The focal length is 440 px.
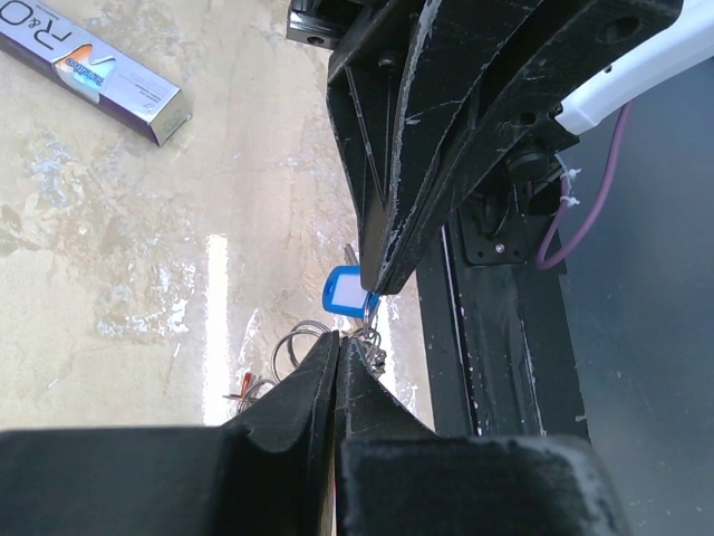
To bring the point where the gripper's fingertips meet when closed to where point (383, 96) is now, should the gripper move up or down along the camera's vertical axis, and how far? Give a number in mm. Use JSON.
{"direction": "up", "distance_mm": 83}

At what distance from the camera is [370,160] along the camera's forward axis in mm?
146

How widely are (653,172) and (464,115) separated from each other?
20.32 inches

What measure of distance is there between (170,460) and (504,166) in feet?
1.28

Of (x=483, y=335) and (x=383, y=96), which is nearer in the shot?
(x=383, y=96)

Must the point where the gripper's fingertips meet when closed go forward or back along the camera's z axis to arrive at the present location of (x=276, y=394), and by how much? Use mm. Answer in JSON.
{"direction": "back", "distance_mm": 55}

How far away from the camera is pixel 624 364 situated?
44.3cm

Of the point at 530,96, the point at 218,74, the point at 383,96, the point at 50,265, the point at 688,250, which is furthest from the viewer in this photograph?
the point at 688,250

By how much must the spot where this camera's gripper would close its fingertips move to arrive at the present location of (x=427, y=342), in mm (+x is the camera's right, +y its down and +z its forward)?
(70, 44, 275)

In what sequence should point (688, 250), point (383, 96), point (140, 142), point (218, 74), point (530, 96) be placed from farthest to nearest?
point (688, 250) → point (218, 74) → point (140, 142) → point (383, 96) → point (530, 96)

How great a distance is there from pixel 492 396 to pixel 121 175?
41.4 cm

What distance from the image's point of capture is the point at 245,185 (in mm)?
433

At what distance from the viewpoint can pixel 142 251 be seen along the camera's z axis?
0.40 m

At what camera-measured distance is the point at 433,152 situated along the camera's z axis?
4.88 inches

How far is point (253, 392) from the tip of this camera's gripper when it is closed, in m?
0.26

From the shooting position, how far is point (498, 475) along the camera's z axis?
1.27 inches

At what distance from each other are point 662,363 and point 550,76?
46.0 centimetres

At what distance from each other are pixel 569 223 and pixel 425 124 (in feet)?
1.37

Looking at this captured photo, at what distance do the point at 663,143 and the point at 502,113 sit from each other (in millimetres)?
546

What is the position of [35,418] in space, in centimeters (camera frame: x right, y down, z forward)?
(-26.7, 11.9, 34.8)

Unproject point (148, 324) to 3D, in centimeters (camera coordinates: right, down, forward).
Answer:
(-19.0, 4.7, 38.2)

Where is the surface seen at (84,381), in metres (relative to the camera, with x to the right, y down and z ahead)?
(-0.235, 0.092, 0.361)

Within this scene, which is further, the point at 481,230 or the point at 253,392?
the point at 481,230

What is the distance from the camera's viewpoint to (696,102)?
0.56 meters

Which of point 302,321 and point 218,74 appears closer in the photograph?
point 302,321

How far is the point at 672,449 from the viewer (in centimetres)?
42.7

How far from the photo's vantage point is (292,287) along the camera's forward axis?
1.356 feet
